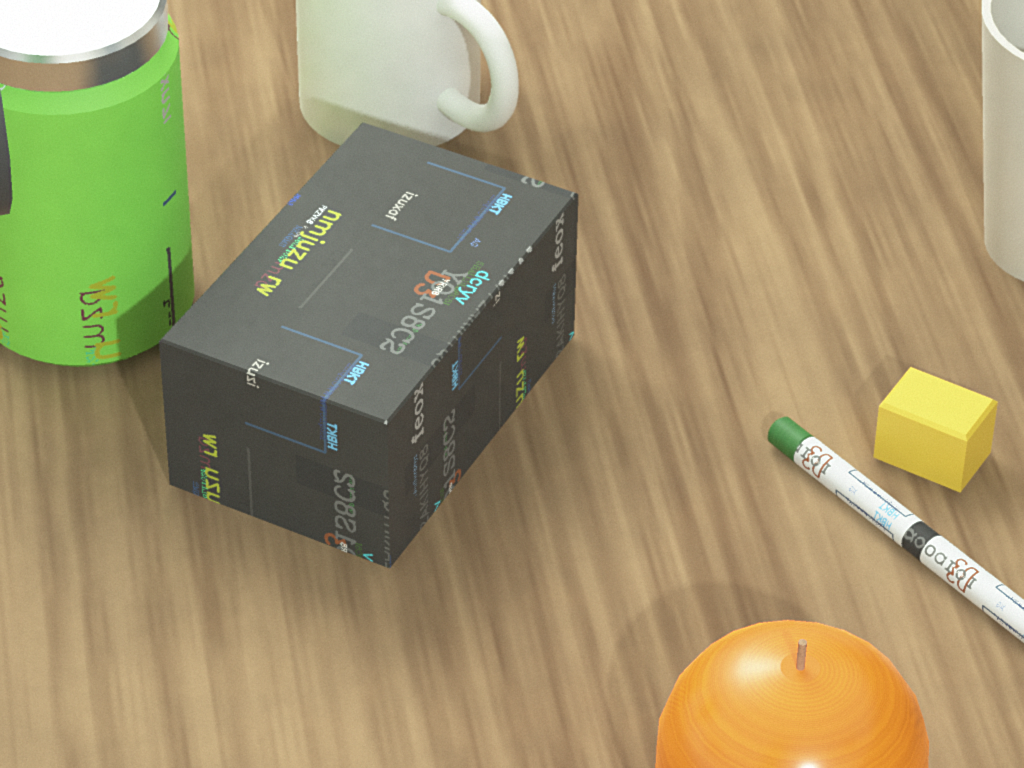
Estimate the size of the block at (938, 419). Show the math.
Real span ≈ 3.2 cm
Endpoints: (917, 474), (952, 384)
Apparent span = sqrt((952 - 917)^2 + (474 - 384)^2) = 97 px
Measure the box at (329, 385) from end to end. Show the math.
Real span ≈ 14.7 cm
Endpoints: (232, 508), (501, 168)
Apparent span = sqrt((501 - 232)^2 + (508 - 168)^2) = 434 px
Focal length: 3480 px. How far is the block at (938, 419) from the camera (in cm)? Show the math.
Depth = focal length * real span / apparent span = 3480 * 3.2 / 97 = 114.8 cm
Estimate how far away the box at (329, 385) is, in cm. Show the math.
Depth = focal length * real span / apparent span = 3480 * 14.7 / 434 = 117.9 cm
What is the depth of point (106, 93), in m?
1.114
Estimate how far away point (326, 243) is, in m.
1.139
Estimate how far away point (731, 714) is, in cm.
97.9
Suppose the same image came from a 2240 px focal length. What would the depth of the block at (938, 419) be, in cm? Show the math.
Depth = focal length * real span / apparent span = 2240 * 3.2 / 97 = 73.9 cm
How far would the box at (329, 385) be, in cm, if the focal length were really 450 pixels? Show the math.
Depth = focal length * real span / apparent span = 450 * 14.7 / 434 = 15.2 cm
